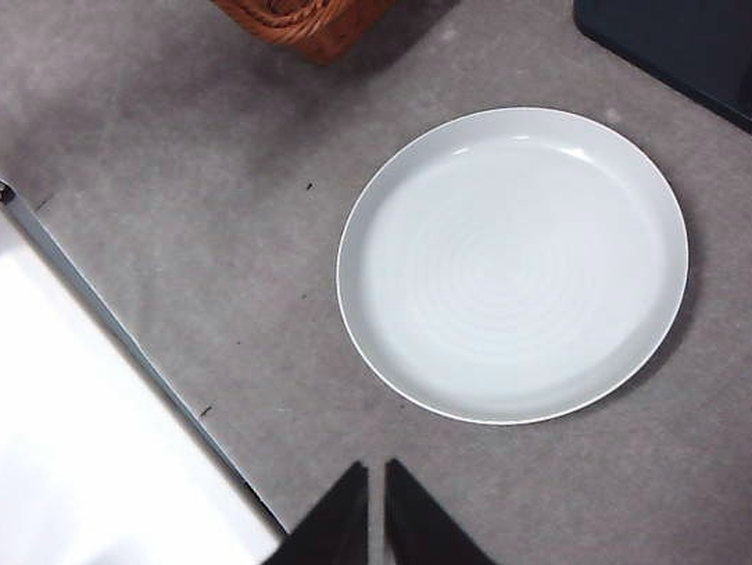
Q1. In the real world, how wide is the plate located at (390,182)? Roughly is fine.
A1. 186 mm

Q2. Give the 3D distance separating the plate located at (390,182) and the tray located at (695,56). Roughly is fine.
A2. About 187 mm.

Q3. Camera distance of the plate located at (390,182)? Roughly is fine.
A3. Roughly 379 mm from the viewpoint.

Q4. Estimate the camera's range to the tray located at (695,56). Roughly is fine.
A4. The depth is 358 mm.

